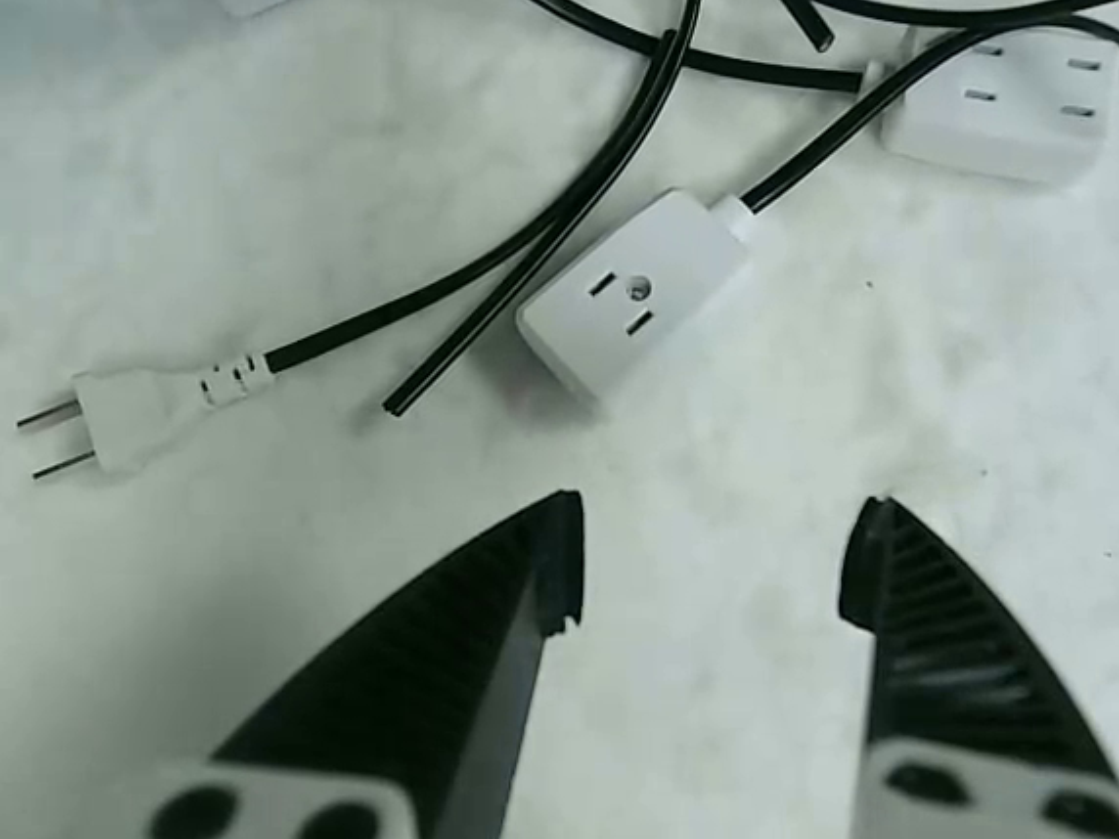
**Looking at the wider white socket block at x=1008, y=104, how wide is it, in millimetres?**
42 mm

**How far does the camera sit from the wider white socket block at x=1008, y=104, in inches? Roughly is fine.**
8 in

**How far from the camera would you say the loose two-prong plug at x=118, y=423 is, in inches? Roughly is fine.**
8 in

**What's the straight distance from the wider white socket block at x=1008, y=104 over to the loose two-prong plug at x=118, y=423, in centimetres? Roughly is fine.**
21 cm

